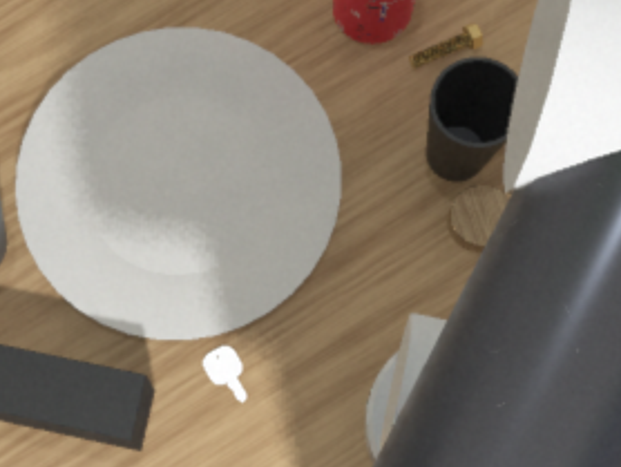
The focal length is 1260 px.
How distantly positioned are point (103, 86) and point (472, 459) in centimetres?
67.7

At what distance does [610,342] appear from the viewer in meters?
0.435

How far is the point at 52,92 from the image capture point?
40.69 inches

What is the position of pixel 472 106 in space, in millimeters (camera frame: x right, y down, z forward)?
(125, -98, 1012)

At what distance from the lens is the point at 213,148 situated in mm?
1036

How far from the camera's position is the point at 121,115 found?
3.417 ft

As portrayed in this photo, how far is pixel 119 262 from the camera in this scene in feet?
3.300

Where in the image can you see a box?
[65,396]

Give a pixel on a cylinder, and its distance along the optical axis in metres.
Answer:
(476, 215), 1.010 metres

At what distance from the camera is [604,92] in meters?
0.438

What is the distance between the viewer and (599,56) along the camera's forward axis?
17.18 inches

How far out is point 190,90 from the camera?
104.8 centimetres

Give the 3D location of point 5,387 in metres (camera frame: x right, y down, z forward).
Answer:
(-0.223, 0.112, 0.903)

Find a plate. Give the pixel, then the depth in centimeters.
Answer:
(177,184), 102.7 centimeters
